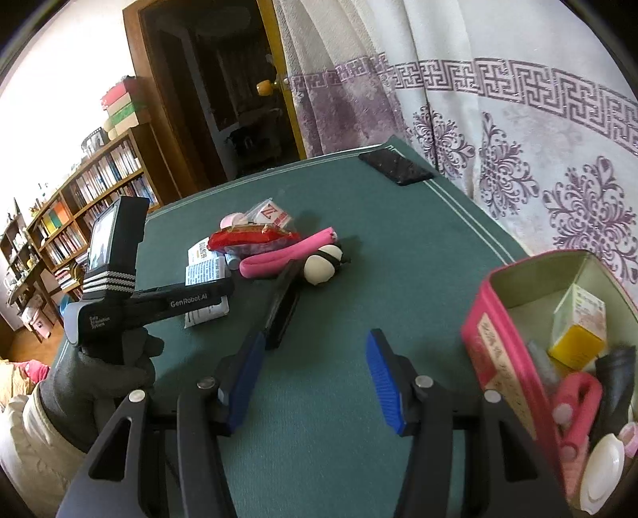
The surface at (403,391) — depth (cm)? Round it. 7 centimeters
How far away from the viewer does the surface at (343,115) sit (cm)? Round it. 57 centimeters
Range to the surface at (199,313) (cm)? Round it. 25 centimeters
How far into the scene is the surface at (362,403), counting from the camera (cm)? Round it. 16 centimeters
The surface at (309,313) — depth (cm)? Round it. 23 centimeters
From the surface at (230,80), how far is the surface at (343,115) (cm)? Round it. 306 centimeters
Find the distance between the surface at (213,125) and the camera. (in cm) Round it. 233 centimeters
Along the viewing direction, how far away is the surface at (230,80) (cm)? Round it. 239 centimeters
